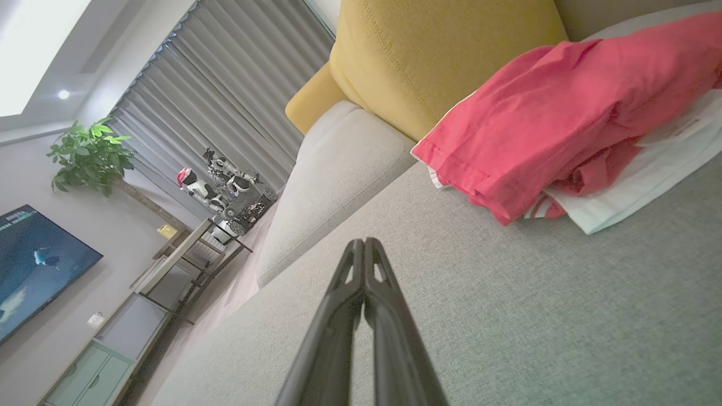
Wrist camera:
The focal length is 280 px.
**Question:** Which lies at a shorter distance from the camera: the garment at [564, 123] or the low cabinet at [84, 360]? Reply in plain English.
**Answer:** Between the garment at [564, 123] and the low cabinet at [84, 360], the one closer to the camera is the garment.

**Question:** Would you say point [242, 219] or point [366, 56] is farther from the camera? Reply in plain English.
**Answer:** Comparing point [242, 219] with point [366, 56], the object at greater depth is point [242, 219].

**Question:** Please report how much more distance separates the camera from point [551, 163] than from point [561, 359]. Use inches. Reply in plain English.
**Answer:** Subtracting the depth of point [561, 359] from that of point [551, 163] gives 0.8 inches.

**Question:** Has point [489, 175] got more than 20 inches of space between it and the camera? Reply YES or NO.
**Answer:** NO

**Question:** how far is it the low cabinet at [84, 360] to the garment at [564, 123]
Use inches. Reply in plain English.
**Answer:** The direct distance between the low cabinet at [84, 360] and the garment at [564, 123] works out to 103.6 inches.

